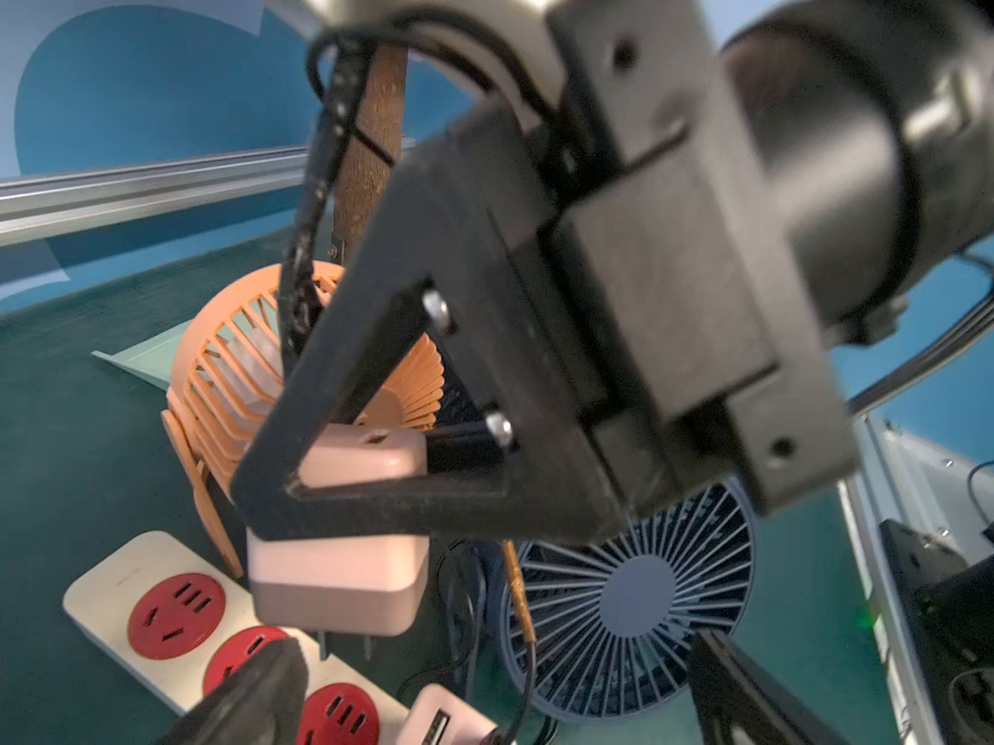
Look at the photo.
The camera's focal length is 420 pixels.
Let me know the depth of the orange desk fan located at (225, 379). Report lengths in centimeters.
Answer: 18.1cm
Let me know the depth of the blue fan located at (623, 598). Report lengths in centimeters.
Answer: 18.6cm
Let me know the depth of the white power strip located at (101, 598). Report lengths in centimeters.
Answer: 18.9cm
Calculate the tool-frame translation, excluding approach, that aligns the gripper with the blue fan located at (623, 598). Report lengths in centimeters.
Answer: Right: 5.5cm, down: 7.6cm
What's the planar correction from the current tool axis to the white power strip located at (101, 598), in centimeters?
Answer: Left: 18.1cm, down: 7.8cm
